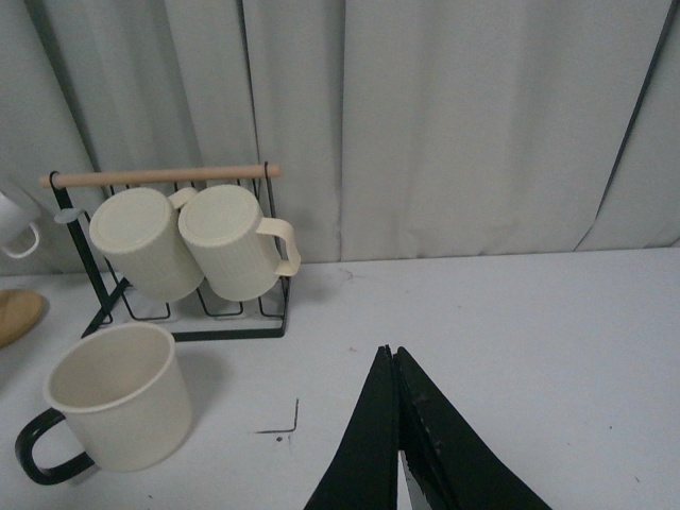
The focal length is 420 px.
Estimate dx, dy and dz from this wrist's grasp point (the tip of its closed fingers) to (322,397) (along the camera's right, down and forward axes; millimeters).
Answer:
(-25, 110, 306)

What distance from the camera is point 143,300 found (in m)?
0.527

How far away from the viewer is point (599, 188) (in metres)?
0.536

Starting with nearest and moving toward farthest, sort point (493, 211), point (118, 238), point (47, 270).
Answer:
point (118, 238)
point (493, 211)
point (47, 270)

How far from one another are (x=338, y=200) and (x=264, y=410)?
0.886 feet

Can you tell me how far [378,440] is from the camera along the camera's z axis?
0.069 metres

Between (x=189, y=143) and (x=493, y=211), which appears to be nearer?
(x=189, y=143)

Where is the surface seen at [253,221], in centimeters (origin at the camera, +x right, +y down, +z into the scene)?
(-7.9, -3.5, 38.1)

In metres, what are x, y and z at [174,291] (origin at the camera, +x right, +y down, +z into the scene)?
(-0.170, 0.032, 0.432)

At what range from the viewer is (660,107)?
47.1 centimetres

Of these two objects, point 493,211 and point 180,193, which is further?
point 493,211

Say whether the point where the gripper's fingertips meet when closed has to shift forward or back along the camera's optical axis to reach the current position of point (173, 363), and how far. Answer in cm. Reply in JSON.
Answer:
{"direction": "forward", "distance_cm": 23.6}

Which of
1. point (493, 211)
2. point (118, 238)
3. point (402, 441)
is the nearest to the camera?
point (402, 441)

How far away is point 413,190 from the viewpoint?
529mm

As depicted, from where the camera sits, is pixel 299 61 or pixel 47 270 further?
pixel 47 270

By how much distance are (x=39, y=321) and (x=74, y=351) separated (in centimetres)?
23.5

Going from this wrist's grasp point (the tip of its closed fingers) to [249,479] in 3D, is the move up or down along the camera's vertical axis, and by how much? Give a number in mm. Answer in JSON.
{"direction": "down", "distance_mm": 154}

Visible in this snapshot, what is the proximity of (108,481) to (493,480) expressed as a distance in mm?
379

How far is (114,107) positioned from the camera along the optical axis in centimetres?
46.6

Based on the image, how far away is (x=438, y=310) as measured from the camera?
51.3 cm

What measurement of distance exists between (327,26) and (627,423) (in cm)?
46.5

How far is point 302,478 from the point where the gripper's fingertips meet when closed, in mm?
285

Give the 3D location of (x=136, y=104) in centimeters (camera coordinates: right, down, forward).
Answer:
(-21.6, -16.5, 44.5)

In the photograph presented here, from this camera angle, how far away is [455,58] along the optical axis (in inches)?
17.04

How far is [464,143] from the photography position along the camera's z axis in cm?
49.1

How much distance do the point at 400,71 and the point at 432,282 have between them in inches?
10.49

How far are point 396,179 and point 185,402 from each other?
336mm
